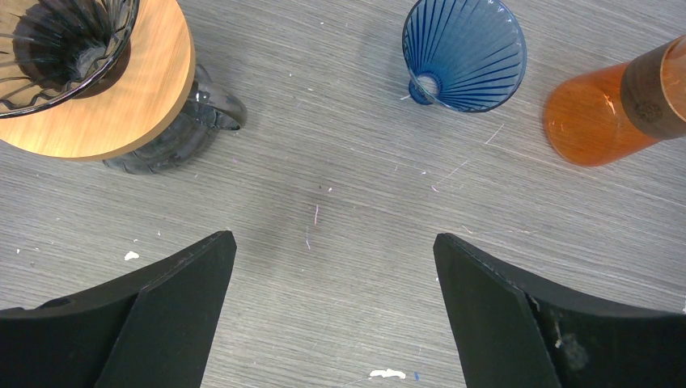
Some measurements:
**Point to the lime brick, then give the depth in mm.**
I don't see the lime brick anywhere in the frame.

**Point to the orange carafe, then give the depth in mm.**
(x=615, y=105), 275 mm

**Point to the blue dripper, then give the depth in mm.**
(x=463, y=52), 278 mm

